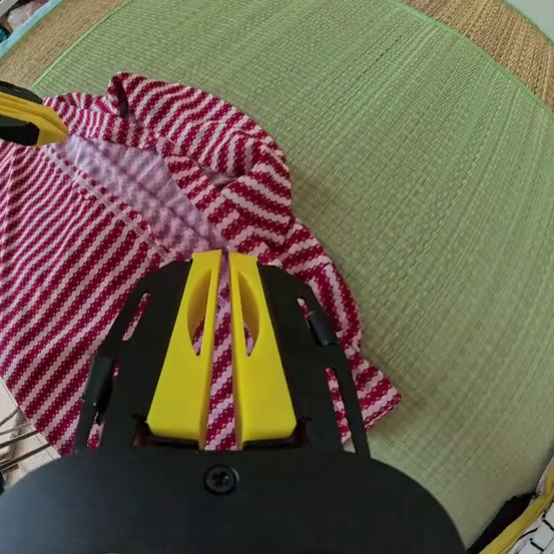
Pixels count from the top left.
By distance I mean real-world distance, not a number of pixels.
Can you measure pixel (x=80, y=364) to pixel (x=263, y=212)? 23.8 centimeters
Estimate the distance from the camera to pixel (x=252, y=54). 29.7 centimeters
In this picture, how far from the camera is pixel (x=393, y=383)? 24.7 centimeters
Report the depth value at pixel (x=80, y=364). 22.7 centimeters
dist pixel (x=345, y=155) to pixel (x=339, y=143)? 1.6 centimeters
Estimate how far from the lens pixel (x=263, y=212) is. 25.9 centimeters
Estimate the camera's range to pixel (x=339, y=143). 28.0 centimeters
